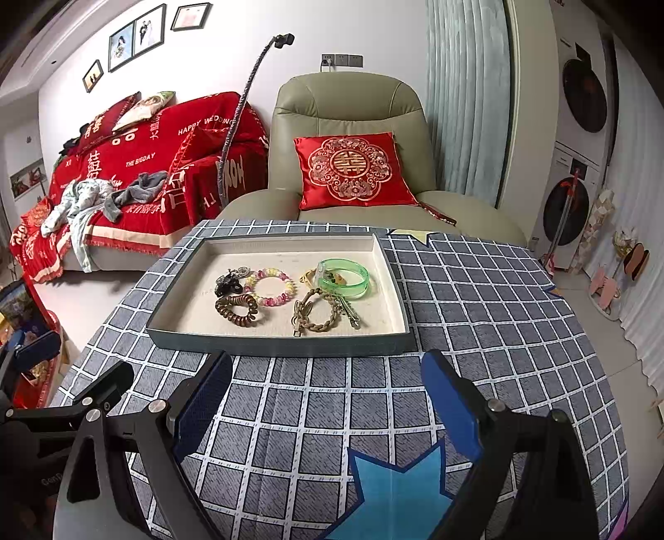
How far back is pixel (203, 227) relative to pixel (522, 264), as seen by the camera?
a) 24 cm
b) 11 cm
b
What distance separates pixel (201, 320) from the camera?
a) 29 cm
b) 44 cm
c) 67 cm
a
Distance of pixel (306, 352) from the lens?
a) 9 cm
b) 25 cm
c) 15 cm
b
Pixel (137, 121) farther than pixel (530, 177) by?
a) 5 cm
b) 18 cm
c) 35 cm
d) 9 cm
c
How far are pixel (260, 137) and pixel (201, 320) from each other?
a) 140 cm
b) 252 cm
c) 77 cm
a
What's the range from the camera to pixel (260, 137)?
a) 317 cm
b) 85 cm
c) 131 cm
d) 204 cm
c
